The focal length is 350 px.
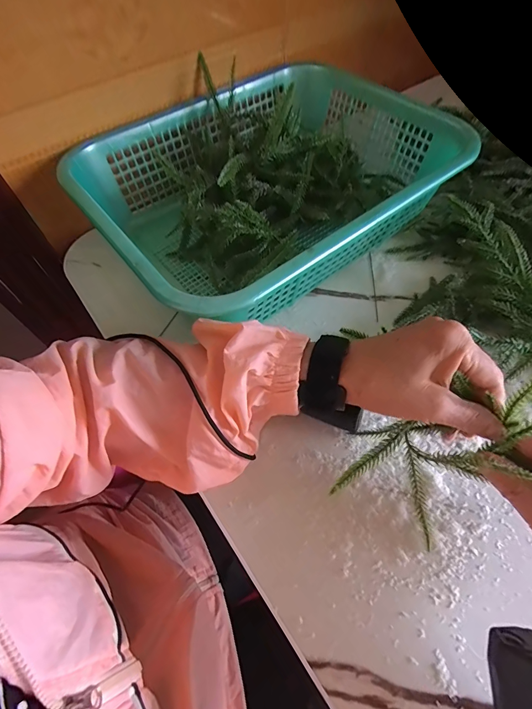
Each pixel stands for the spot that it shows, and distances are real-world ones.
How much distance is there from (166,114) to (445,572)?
0.539 m

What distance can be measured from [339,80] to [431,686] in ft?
2.010

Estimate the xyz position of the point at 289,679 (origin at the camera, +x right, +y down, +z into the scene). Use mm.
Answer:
(25, 345, 370)

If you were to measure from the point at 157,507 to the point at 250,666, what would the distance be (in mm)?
203

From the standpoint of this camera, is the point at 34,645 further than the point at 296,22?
No

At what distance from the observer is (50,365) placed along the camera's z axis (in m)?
0.262

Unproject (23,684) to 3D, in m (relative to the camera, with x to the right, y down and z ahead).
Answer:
(-0.120, 0.164, 0.173)

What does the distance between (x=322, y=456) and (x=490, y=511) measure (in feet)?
0.444

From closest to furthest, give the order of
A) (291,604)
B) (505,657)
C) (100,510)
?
(505,657)
(291,604)
(100,510)

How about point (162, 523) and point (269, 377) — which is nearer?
point (269, 377)

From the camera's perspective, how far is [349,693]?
22.2cm

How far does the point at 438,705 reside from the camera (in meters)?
0.218

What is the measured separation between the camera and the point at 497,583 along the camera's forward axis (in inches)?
9.83

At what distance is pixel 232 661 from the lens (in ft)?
1.255

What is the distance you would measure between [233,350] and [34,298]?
40.7 centimetres

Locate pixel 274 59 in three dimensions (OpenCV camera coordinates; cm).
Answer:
(1.1, -41.2, 48.7)

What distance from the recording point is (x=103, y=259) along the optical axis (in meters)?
0.434

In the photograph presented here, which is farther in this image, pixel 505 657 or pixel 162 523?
pixel 162 523

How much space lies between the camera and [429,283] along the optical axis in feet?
1.313

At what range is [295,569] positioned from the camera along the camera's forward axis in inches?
10.20

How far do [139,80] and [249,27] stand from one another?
162 millimetres

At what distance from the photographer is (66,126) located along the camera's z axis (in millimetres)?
387

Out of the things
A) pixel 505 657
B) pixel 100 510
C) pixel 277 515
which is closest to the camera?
pixel 505 657
